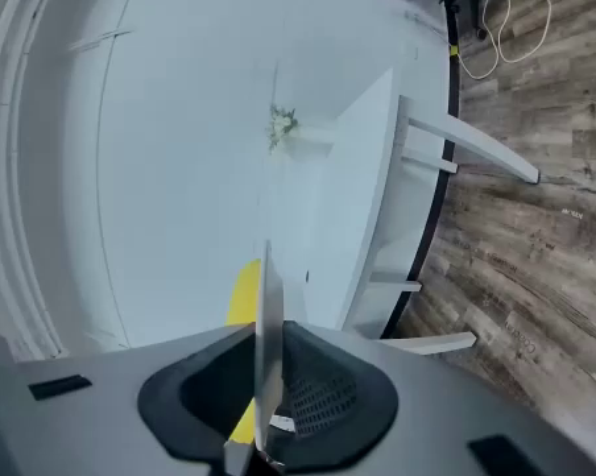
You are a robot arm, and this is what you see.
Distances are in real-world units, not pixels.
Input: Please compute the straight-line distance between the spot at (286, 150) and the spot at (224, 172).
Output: 35.3 cm
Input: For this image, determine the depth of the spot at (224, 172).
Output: 99.1 cm
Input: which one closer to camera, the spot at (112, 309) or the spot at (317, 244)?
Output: the spot at (317, 244)
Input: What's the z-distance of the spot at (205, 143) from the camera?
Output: 92.9 cm
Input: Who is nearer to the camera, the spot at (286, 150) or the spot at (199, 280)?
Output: the spot at (286, 150)
